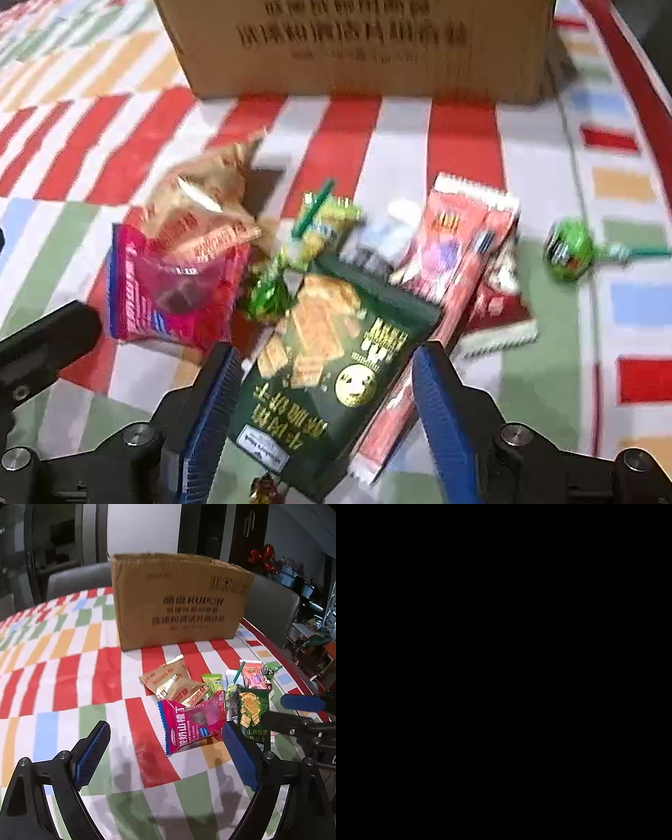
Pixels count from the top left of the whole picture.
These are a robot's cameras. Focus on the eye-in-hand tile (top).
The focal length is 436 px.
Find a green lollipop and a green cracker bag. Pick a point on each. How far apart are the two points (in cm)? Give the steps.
Green lollipop: at (571, 250), depth ≈ 16.3 cm
Green cracker bag: at (335, 363), depth ≈ 14.9 cm
Difference in the image plane ≈ 10.7 cm
Depth difference = 16.3 − 14.9 = 1.4 cm
Distance = √(difference in the image plane² + depth difference²) = √(10.7² + 1.4²) = 10.8 cm
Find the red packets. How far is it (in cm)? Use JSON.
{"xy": [455, 250], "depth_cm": 16.6}
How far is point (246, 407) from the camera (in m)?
0.150
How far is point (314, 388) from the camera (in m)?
0.147
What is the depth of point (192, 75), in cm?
27.4
